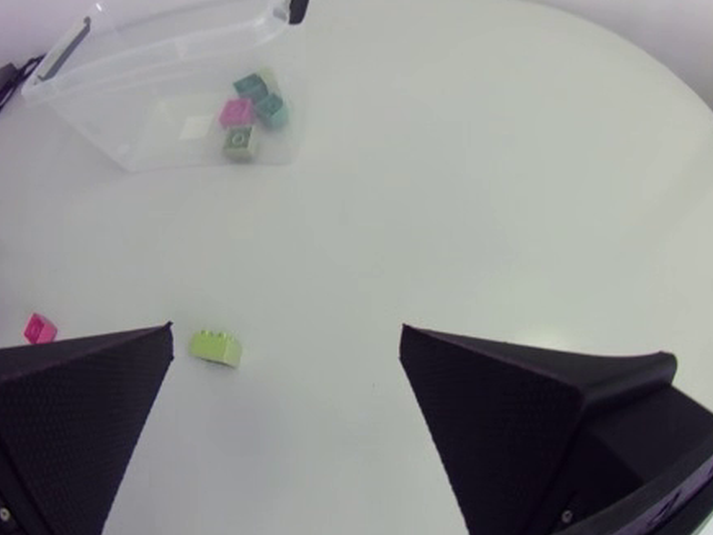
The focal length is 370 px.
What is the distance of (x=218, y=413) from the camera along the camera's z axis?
0.277 m

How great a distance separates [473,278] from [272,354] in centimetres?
17.9

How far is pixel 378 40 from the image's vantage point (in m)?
0.442

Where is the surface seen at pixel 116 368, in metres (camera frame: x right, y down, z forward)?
(-0.050, 0.023, 0.066)

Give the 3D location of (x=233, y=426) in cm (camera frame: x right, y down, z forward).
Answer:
(-9.5, 13.2, 27.2)

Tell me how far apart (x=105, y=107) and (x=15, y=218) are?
1.067ft

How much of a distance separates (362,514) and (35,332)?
0.375 metres

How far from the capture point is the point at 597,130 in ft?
1.175

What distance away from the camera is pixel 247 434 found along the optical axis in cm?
27.0

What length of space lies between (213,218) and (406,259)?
193 mm

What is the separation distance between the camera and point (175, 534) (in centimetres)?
23.3

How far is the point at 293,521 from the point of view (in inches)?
9.46

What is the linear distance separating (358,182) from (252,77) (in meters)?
0.143

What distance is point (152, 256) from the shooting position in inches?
13.36

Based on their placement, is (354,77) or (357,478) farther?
(354,77)

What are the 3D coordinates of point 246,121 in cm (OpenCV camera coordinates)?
(-9.7, -13.2, 30.6)

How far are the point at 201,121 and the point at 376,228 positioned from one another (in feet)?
0.620

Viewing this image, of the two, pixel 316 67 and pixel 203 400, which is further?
pixel 316 67

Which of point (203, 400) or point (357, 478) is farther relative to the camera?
point (203, 400)

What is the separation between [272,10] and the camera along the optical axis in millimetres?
207

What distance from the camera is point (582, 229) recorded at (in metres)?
0.315
